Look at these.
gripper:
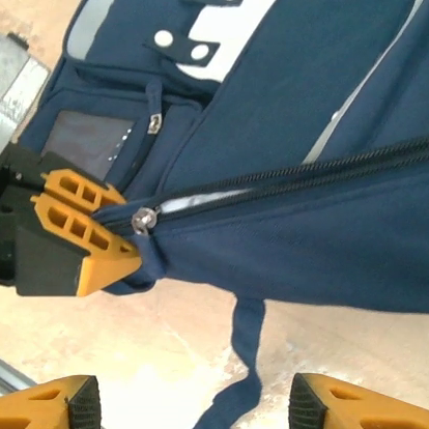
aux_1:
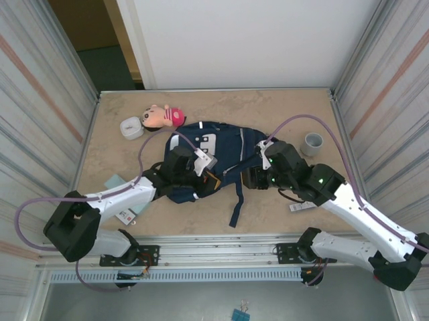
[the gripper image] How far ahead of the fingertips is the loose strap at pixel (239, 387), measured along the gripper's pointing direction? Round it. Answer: 17 centimetres
